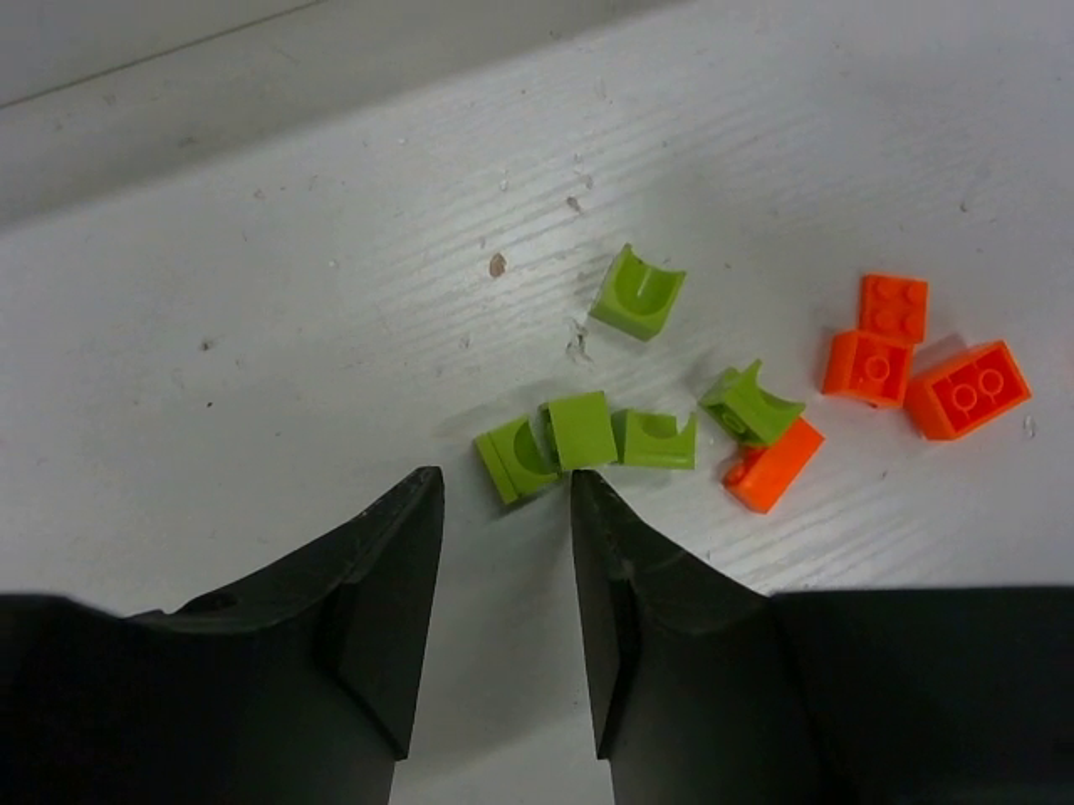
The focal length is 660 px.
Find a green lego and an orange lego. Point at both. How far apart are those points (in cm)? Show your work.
Green lego: pixel (635, 301), depth ≈ 15.0 cm
Orange lego: pixel (960, 394), depth ≈ 15.9 cm
Gap across the image ≈ 8.4 cm
Depth gap = 15.9 − 15.0 = 0.9 cm
Straight-line distance = √(gap across the image² + depth gap²) = √(8.4² + 0.9²) = 8.4 cm
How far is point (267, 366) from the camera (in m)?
0.151
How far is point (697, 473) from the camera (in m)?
0.159
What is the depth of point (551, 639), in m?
0.154
